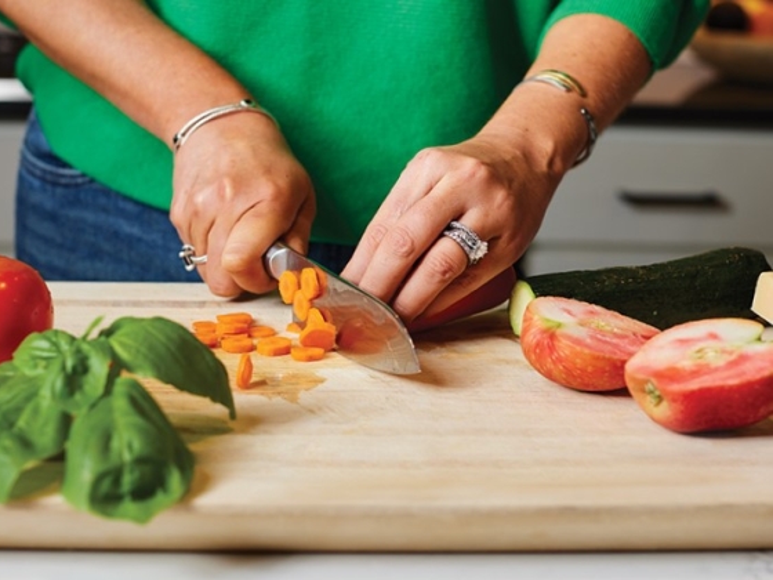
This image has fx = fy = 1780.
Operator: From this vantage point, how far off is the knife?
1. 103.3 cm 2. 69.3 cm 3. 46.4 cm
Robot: 1. 103.3 cm
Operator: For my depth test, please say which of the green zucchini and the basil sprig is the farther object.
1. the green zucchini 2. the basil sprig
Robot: 1. the green zucchini
